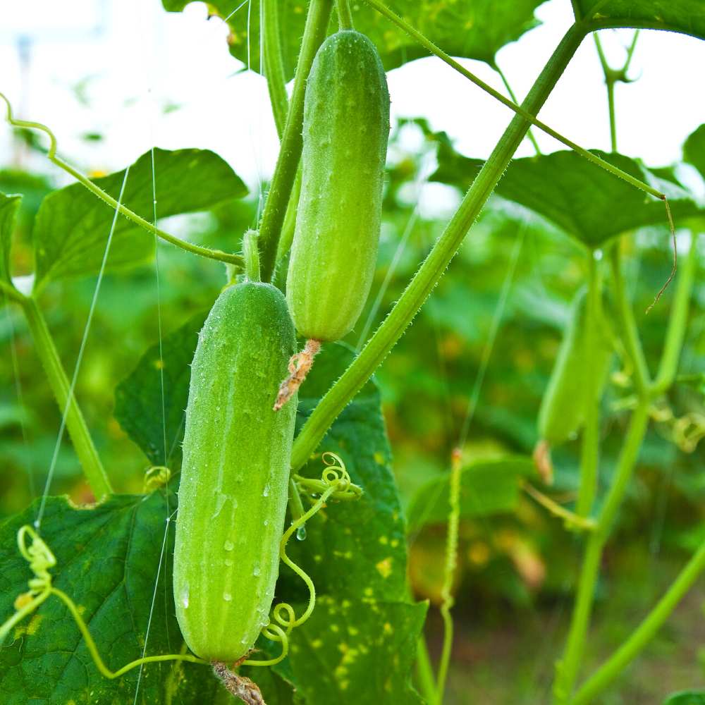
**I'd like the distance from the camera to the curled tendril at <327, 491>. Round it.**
45 centimetres from the camera.

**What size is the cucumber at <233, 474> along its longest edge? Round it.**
About 11 centimetres.

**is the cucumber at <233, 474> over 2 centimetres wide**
yes

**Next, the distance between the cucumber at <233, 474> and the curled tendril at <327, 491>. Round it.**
Somewhere around 6 centimetres.

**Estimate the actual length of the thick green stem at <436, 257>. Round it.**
18 centimetres.

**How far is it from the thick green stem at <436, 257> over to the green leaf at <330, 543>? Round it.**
Roughly 14 centimetres.

